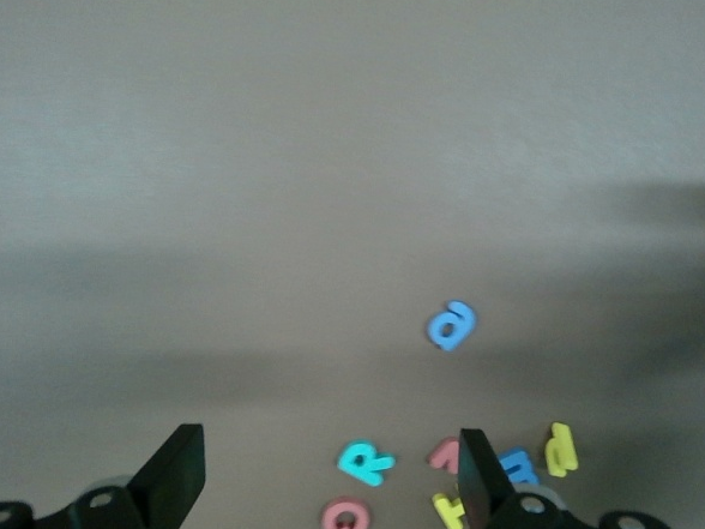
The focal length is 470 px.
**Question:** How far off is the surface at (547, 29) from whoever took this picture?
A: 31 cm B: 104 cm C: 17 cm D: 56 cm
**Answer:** A: 31 cm

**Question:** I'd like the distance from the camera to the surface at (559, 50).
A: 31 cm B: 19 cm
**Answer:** A: 31 cm

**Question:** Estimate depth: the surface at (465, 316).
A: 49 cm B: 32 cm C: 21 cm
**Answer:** B: 32 cm

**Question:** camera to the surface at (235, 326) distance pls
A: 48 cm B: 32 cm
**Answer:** B: 32 cm

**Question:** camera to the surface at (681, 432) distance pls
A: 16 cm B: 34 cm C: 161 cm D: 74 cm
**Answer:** B: 34 cm

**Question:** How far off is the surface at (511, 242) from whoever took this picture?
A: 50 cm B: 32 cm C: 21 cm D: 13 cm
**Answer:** B: 32 cm

